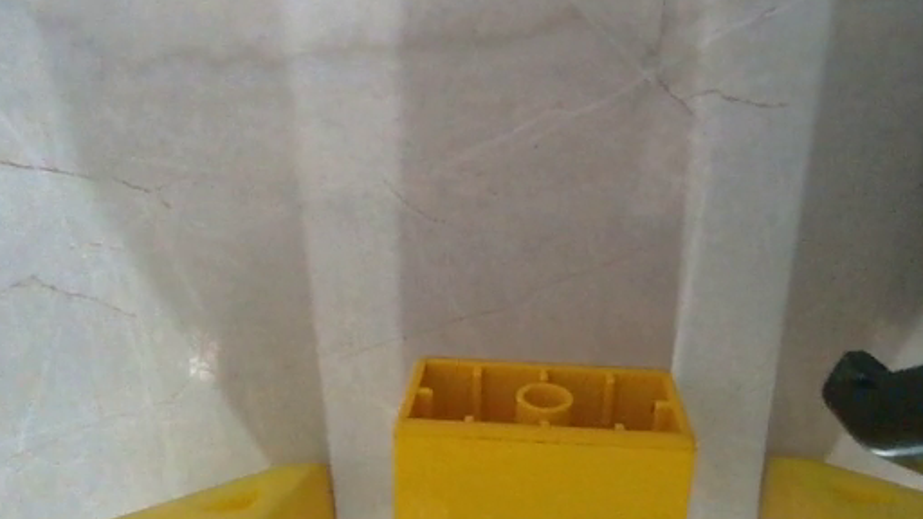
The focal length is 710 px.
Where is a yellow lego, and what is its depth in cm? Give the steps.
Location: (545, 473)
Endpoints: (395, 509), (685, 509)
Size in the image = 685 - 395 = 290 px
Real size ~ 3.1 cm
Depth = focal length * real size / size in the image = 710 * 3.1 / 290 = 7.6 cm
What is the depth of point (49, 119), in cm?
7.9
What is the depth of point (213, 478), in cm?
9.3
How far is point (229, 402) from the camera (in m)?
0.089
